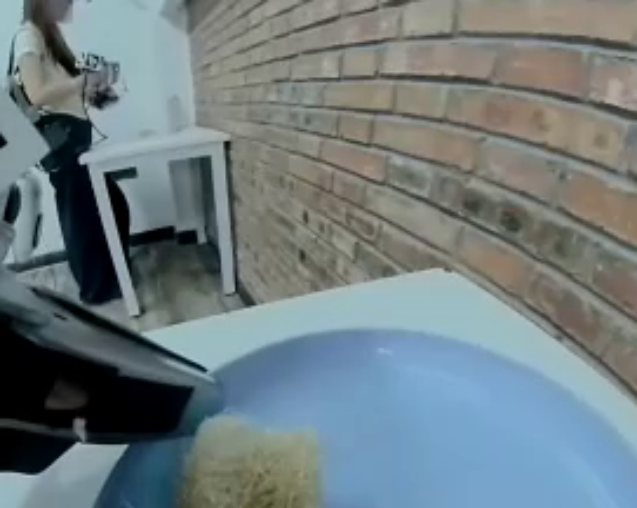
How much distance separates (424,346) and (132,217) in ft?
8.139

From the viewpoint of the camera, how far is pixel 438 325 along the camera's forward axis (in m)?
0.283

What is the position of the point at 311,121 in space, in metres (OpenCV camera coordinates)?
(-0.011, -0.311, 0.858)

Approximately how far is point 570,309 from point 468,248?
16.2 cm

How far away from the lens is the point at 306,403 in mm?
181

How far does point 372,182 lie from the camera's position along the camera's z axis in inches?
26.99

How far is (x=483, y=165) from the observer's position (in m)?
0.467

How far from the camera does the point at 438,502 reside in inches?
5.69

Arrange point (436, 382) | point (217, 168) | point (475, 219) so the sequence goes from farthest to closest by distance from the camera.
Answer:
point (217, 168)
point (475, 219)
point (436, 382)

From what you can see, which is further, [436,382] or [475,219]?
[475,219]

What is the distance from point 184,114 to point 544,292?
6.943 feet

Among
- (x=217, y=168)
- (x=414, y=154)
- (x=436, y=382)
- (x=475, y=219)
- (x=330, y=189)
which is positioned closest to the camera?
(x=436, y=382)

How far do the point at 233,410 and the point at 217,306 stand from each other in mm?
1647

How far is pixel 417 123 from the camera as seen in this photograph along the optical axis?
56.3cm

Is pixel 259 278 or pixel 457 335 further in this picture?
pixel 259 278

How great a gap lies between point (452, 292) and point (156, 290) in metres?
1.838

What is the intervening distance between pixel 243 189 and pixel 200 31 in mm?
896

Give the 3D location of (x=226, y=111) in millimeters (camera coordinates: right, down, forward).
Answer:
(-358, -601, 1469)

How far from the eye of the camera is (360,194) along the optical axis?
28.60 inches

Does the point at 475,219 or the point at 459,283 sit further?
the point at 475,219

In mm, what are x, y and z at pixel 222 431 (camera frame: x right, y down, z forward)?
(-29, 54, 97)

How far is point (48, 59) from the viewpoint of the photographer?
1.142 meters

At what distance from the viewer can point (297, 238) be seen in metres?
1.045
